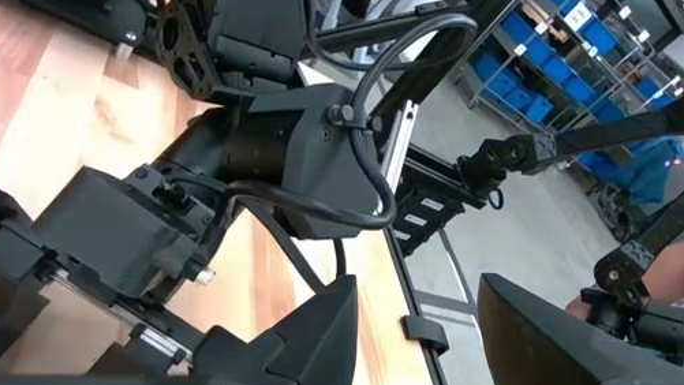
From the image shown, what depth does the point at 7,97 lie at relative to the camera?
1.166 ft

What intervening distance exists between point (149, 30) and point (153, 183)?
34.9 cm

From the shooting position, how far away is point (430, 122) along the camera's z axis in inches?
142.75

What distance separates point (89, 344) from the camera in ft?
0.87

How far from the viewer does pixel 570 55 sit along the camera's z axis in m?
4.63

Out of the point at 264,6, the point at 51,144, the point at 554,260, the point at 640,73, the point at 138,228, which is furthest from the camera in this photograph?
the point at 640,73

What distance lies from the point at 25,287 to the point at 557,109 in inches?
218.26

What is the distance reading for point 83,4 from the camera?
17.57 inches

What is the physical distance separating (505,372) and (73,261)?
0.690 ft

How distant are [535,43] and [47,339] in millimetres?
5073

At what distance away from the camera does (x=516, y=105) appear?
4949 millimetres

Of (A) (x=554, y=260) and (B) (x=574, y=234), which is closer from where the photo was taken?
(A) (x=554, y=260)

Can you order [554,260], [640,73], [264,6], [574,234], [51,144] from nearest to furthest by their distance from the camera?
[264,6] → [51,144] → [554,260] → [574,234] → [640,73]

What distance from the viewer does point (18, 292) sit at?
0.21 meters

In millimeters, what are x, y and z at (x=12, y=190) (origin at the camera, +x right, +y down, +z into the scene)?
(-212, -1, 305)

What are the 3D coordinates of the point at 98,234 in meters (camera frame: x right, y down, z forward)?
(-0.095, 0.017, 0.183)

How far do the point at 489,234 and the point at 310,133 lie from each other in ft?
9.94

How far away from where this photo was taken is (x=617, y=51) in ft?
15.08

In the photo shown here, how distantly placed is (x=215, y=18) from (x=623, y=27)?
5.48 m

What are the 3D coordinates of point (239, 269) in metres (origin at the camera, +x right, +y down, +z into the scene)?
(-0.083, 0.064, 0.368)

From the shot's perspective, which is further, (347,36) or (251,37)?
(347,36)

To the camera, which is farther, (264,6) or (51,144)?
(51,144)

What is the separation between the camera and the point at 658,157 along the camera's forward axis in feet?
15.56
